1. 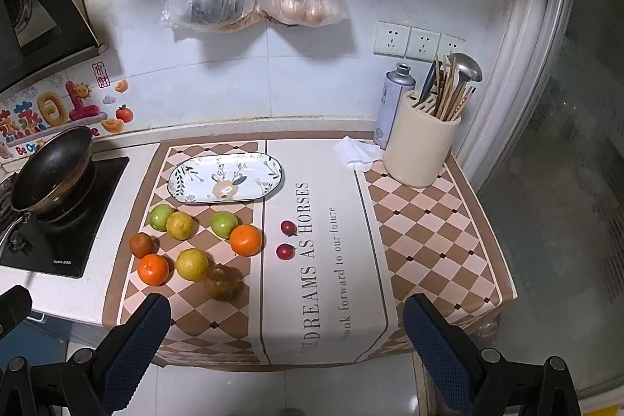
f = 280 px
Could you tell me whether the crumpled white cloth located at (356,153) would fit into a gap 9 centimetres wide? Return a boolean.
False
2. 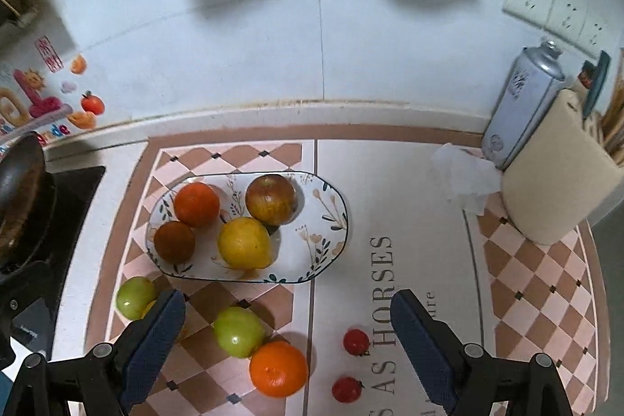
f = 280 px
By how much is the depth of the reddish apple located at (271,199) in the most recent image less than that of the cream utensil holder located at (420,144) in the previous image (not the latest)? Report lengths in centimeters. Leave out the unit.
22.6
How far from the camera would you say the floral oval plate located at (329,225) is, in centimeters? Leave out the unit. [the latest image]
34.9
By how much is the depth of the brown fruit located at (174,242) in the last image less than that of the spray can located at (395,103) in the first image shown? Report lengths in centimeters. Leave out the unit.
29.1
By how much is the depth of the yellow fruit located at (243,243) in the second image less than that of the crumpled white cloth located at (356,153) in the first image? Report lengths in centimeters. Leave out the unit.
40.0
